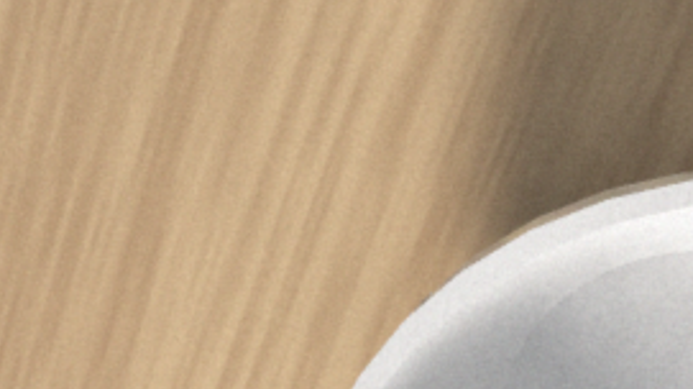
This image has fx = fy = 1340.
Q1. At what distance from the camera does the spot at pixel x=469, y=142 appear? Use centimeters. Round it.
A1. 18 cm

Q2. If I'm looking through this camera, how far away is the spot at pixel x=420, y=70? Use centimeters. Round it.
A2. 17 cm

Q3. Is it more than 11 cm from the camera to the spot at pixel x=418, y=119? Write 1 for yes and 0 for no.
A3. 1

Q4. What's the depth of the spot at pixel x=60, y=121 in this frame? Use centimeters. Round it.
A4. 18 cm

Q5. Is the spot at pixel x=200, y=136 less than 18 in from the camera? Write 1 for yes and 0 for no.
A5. 1

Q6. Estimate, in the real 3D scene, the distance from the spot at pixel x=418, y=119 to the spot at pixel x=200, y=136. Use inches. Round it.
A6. 1 in

